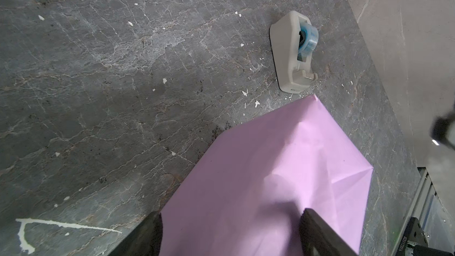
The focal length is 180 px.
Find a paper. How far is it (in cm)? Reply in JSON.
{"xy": [267, 190], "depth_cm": 8.6}
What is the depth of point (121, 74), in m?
0.187
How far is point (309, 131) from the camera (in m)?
0.108
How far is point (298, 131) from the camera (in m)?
0.103
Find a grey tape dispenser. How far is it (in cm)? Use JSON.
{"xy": [292, 54], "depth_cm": 28.8}
